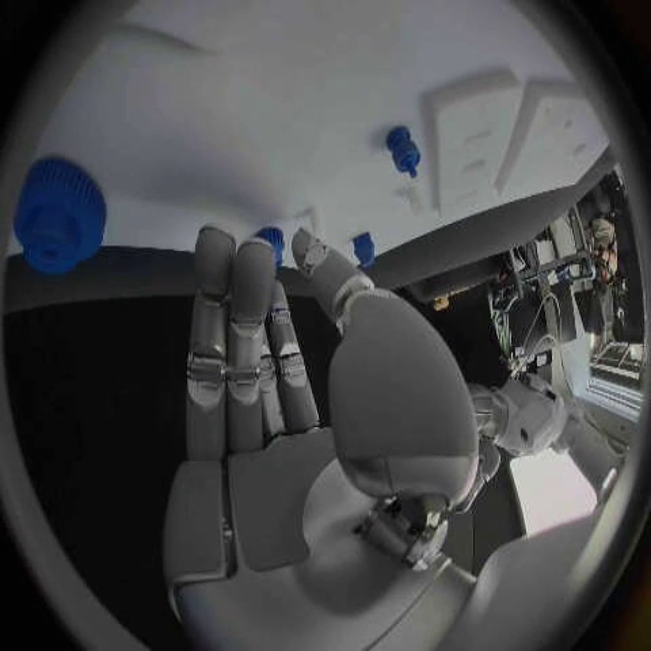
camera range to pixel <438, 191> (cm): 11
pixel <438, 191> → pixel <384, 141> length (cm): 7
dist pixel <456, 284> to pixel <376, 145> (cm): 136
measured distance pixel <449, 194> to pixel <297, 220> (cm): 12
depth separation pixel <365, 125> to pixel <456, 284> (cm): 100
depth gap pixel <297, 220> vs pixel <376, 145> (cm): 5
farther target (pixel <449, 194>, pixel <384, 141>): pixel <449, 194>
